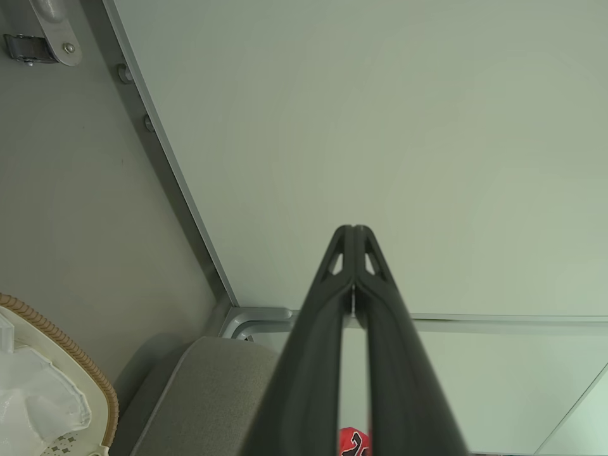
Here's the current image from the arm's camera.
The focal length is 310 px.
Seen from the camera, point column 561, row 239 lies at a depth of 59.6 centimeters.
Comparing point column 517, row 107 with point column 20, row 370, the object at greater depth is point column 517, row 107.
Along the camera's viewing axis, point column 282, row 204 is 70.5 centimeters out.
